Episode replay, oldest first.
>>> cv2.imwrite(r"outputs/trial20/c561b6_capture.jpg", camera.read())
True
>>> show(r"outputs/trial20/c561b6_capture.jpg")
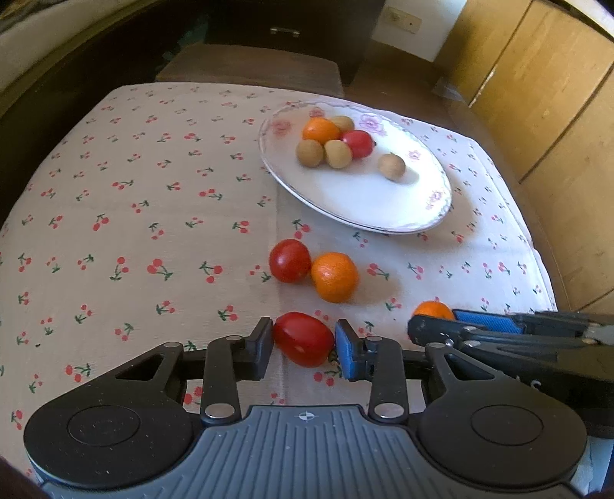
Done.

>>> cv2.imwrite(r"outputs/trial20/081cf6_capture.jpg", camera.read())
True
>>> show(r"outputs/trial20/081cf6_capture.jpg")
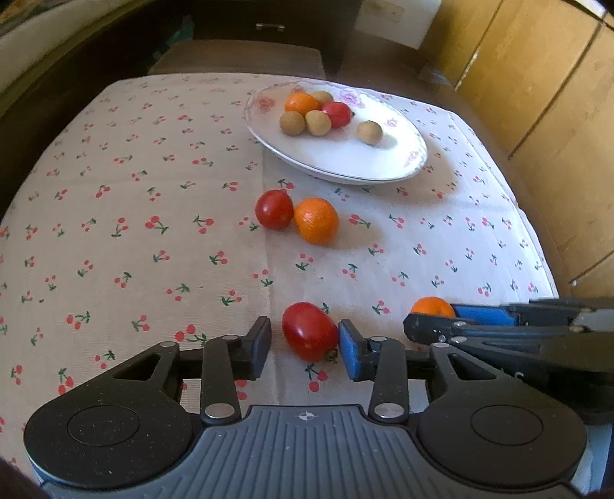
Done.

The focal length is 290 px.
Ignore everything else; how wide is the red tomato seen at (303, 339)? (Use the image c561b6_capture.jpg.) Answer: The red tomato seen at (303, 339) has a width of 1.3 inches.
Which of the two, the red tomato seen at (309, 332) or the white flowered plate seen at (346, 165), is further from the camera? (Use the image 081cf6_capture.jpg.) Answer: Measured from the camera, the farther of the red tomato seen at (309, 332) and the white flowered plate seen at (346, 165) is the white flowered plate.
